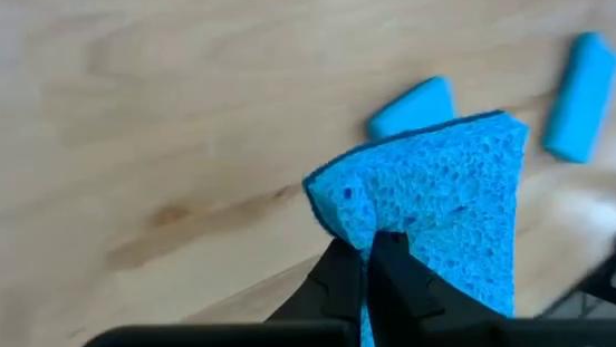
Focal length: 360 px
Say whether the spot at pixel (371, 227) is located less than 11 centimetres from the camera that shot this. yes
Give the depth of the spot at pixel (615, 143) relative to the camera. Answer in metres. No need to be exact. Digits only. 0.38
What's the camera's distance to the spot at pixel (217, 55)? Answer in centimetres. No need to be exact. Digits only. 17
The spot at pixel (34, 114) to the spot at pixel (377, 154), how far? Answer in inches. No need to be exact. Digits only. 5
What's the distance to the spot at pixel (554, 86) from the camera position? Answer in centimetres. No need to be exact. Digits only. 30
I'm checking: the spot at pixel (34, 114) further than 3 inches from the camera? yes
